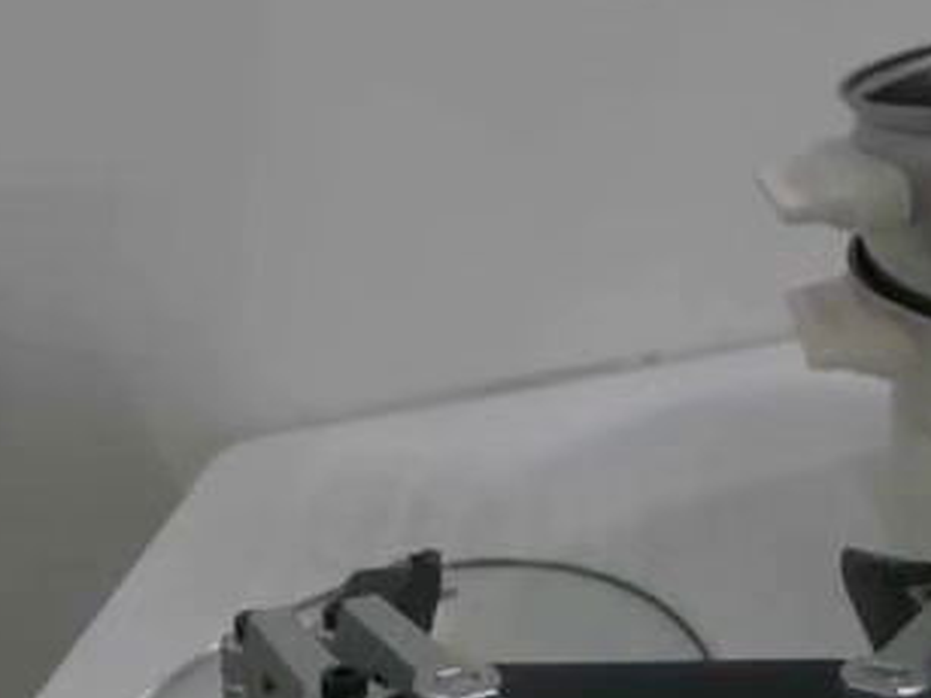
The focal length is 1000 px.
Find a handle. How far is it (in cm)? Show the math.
Location: (835, 186)
Edges: (759, 183), (908, 183)
Size in the image = 908 - 759 = 149 px
True size ≈ 5.7 cm
Distance = focal length * true size / size in the image = 1000 * 5.7 / 149 = 38.3 cm
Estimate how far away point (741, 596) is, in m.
0.465
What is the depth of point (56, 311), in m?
0.735
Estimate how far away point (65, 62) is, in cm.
67.6
